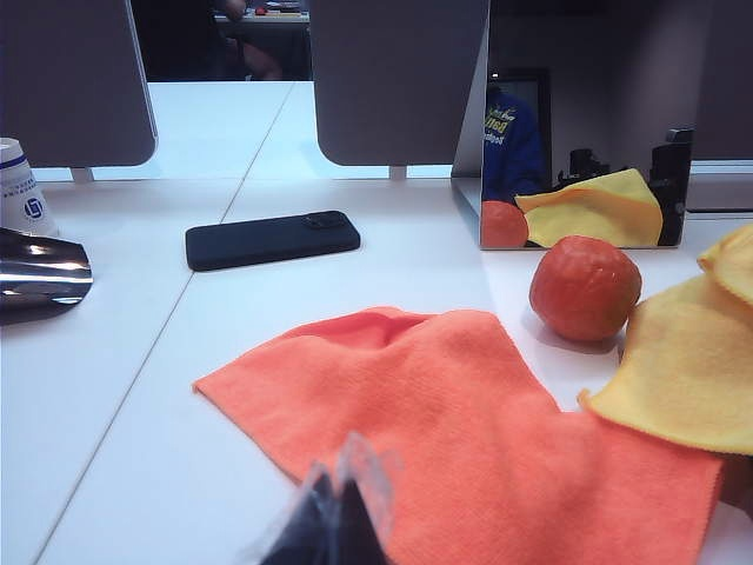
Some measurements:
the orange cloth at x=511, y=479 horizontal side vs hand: right
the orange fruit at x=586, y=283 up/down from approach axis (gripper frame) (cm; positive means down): 8.9
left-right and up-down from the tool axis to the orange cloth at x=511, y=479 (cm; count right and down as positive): [6.3, 11.1]
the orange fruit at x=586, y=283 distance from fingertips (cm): 29.1
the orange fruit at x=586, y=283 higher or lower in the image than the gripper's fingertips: higher
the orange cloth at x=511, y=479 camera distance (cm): 23.7
